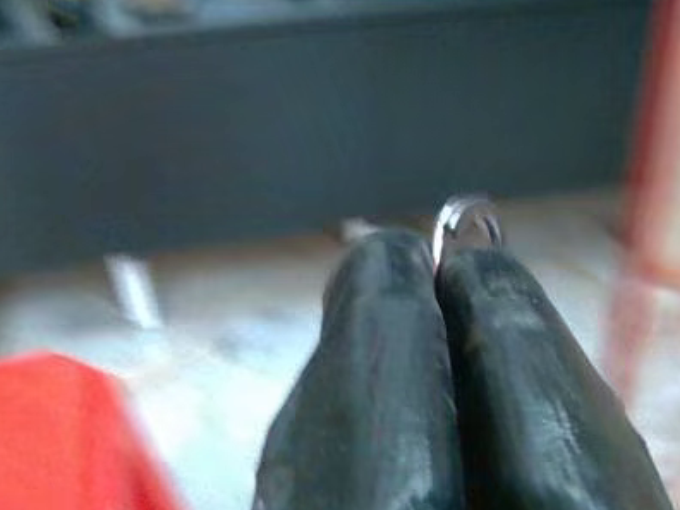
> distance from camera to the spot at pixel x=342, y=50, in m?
It's roughly 0.895 m from the lens.
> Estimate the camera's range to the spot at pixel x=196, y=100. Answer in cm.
Estimated at 90.4 cm.
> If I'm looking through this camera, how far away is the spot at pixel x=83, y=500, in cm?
42.8 cm from the camera.
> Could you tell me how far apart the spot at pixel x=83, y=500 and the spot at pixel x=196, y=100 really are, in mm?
Around 591 mm.
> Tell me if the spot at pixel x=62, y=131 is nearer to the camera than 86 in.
Yes.
